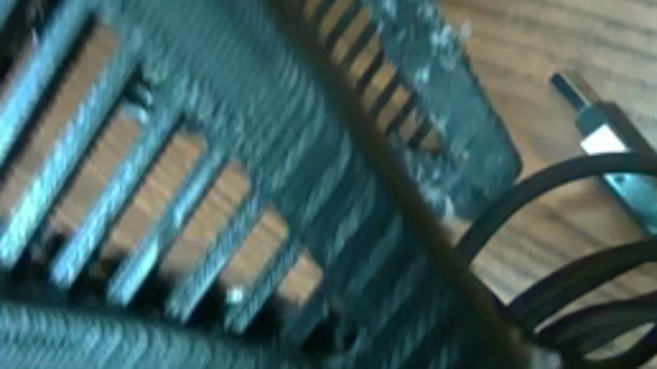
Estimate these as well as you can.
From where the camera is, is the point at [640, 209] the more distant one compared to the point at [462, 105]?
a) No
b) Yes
b
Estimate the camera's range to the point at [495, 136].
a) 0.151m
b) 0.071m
a
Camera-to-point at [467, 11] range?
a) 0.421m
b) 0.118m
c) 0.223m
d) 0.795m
c
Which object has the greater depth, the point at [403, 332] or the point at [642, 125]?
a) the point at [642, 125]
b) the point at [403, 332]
a
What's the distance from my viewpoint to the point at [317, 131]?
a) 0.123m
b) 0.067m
b
